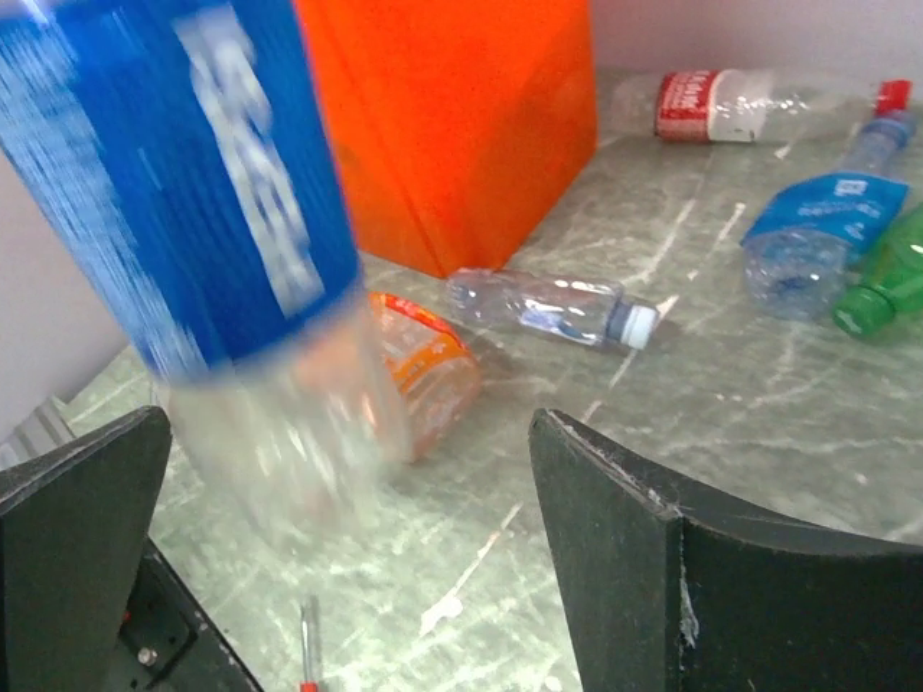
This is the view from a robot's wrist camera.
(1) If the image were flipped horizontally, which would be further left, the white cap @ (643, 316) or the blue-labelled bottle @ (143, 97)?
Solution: the white cap
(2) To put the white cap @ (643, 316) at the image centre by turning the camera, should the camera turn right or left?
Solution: right
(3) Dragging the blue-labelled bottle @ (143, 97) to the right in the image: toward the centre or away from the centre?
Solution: toward the centre
